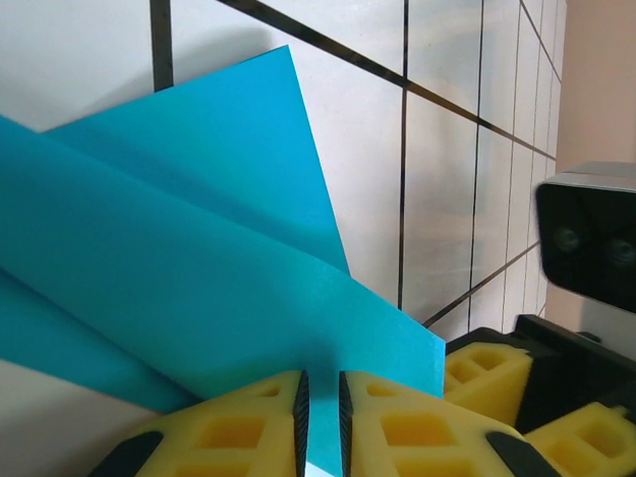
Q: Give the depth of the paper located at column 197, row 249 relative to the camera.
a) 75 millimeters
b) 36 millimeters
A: a)
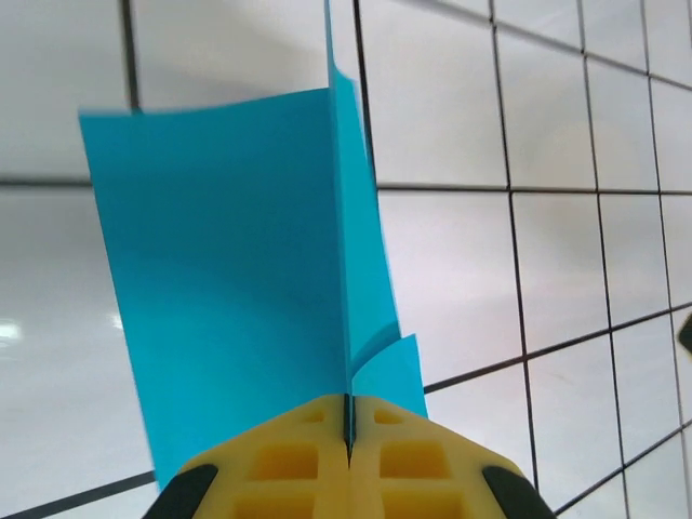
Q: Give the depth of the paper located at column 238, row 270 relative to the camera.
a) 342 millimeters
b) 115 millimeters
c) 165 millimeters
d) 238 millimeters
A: c)
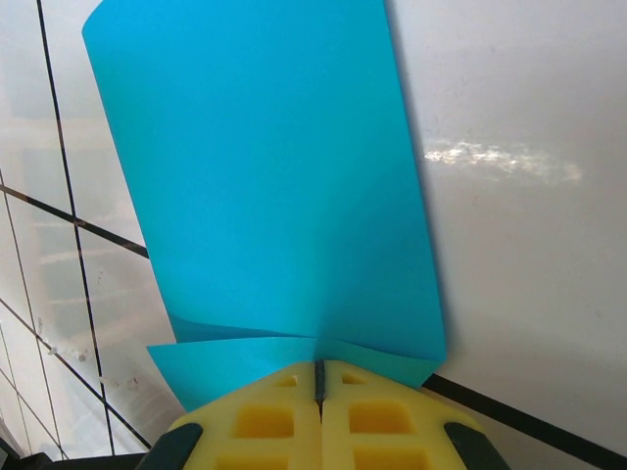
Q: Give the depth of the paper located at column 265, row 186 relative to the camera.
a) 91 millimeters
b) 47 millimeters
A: a)
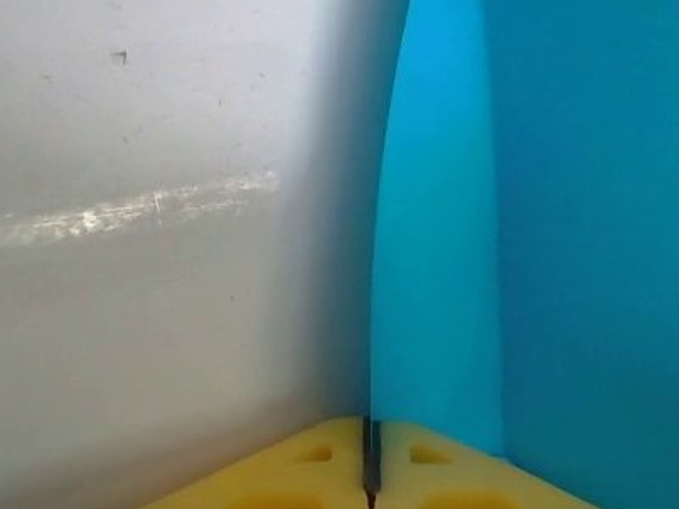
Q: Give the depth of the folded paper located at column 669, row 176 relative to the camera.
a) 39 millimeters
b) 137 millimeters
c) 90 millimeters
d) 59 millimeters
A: c)
